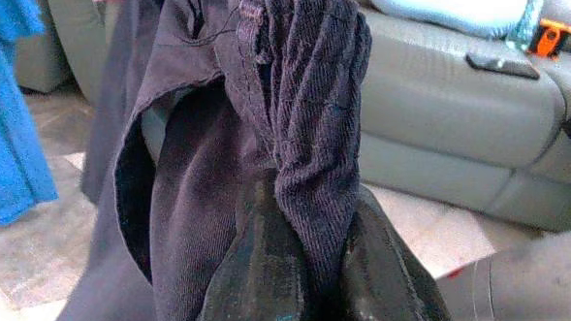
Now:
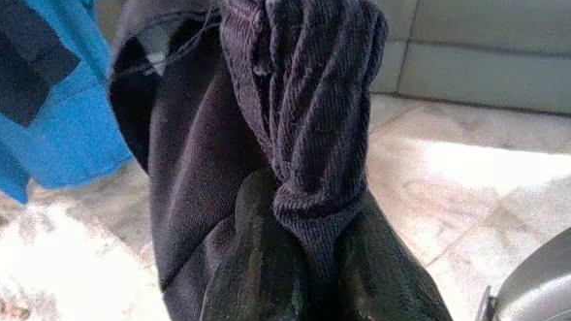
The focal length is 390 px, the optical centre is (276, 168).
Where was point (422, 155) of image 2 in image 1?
hidden
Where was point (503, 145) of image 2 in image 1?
hidden
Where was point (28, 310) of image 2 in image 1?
out of view
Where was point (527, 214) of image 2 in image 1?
hidden
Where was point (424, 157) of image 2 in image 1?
hidden
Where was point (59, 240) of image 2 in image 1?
out of view
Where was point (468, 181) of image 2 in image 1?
hidden
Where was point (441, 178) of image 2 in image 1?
hidden
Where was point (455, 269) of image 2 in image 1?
out of view
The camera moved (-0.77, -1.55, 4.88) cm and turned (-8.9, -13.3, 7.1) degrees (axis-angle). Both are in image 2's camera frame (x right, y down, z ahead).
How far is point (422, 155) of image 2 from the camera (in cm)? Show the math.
In image 1: hidden, so can't triangulate
Depth ≈ 96.2 cm
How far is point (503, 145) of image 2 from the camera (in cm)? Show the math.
In image 1: hidden, so can't triangulate
Depth ≈ 96.0 cm
